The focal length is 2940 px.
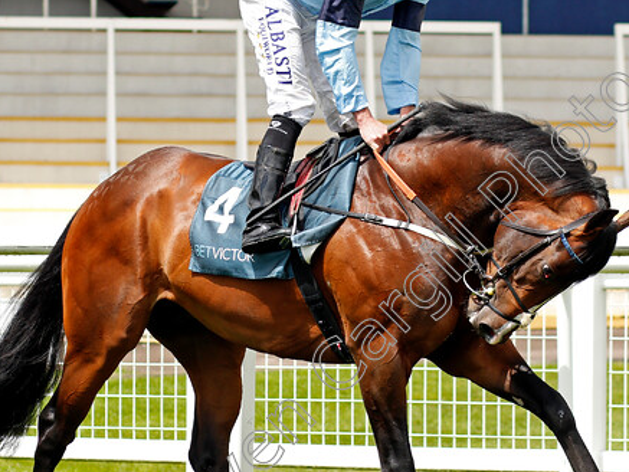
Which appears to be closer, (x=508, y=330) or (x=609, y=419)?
(x=508, y=330)

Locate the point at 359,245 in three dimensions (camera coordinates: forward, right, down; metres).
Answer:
(8.13, 0.12, 0.03)

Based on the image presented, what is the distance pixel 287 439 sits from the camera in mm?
10826

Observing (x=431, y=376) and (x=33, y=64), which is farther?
(x=33, y=64)

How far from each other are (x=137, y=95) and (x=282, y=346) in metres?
20.1

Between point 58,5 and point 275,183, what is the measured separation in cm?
2470

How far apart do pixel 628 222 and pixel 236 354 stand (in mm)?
2280

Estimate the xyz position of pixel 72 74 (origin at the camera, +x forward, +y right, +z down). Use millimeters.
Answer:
(28962, -2385, -1597)

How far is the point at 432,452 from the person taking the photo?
10.7m

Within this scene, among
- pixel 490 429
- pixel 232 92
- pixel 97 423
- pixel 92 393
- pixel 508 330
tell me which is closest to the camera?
pixel 508 330

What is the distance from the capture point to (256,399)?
10.8 meters

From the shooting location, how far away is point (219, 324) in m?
8.82

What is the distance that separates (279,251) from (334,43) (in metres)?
0.68

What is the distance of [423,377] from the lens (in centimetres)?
1087

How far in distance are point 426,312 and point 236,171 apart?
116cm

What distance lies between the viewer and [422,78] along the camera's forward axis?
91.9ft

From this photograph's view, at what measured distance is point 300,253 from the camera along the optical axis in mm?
8345

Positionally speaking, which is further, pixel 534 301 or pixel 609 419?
pixel 609 419

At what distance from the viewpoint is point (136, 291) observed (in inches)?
358

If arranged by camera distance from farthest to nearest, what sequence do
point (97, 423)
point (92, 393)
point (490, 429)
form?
point (490, 429)
point (97, 423)
point (92, 393)

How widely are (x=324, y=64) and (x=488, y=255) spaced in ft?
2.33

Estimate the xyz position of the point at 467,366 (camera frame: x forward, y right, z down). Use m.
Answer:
(8.37, 0.43, 0.37)

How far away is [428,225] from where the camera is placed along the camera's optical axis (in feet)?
26.5
